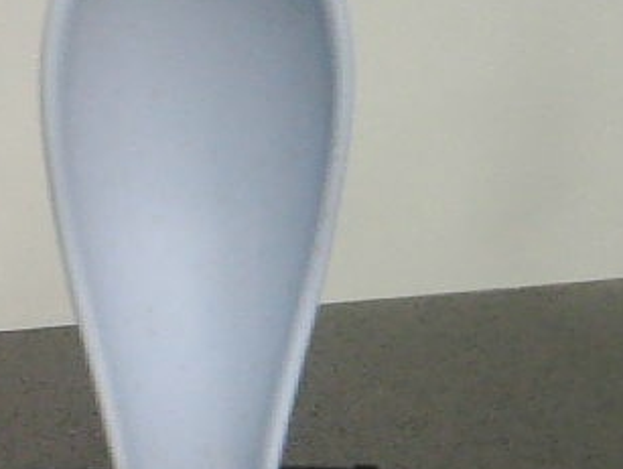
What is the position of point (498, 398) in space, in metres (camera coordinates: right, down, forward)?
(0.121, 0.109, 0.673)

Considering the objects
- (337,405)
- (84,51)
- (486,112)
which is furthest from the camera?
(486,112)

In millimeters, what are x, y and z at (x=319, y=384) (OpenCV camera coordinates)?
(5, 102, 675)

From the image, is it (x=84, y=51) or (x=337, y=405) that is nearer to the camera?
(x=84, y=51)

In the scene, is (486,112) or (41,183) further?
(486,112)

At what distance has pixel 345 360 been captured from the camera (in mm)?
704

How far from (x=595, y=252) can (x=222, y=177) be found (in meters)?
0.744

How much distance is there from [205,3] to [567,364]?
0.648m

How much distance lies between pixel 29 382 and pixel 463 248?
34.2cm

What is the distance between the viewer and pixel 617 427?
25.65 inches

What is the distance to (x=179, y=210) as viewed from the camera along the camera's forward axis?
0.349 feet

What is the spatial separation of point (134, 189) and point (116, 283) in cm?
1.0

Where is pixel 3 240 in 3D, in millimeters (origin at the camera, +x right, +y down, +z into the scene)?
(-217, 4, 687)

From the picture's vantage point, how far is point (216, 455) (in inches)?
3.90

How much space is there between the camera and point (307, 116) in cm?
10.7

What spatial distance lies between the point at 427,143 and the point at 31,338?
1.048ft

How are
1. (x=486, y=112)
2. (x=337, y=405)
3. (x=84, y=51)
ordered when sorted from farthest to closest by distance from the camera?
(x=486, y=112), (x=337, y=405), (x=84, y=51)

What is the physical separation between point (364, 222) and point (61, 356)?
0.797 feet

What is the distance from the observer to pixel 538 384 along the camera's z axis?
690 mm

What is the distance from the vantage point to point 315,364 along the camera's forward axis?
695 mm

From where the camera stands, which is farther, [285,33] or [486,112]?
[486,112]

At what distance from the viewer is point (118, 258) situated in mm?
103

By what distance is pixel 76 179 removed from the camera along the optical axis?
0.336 feet
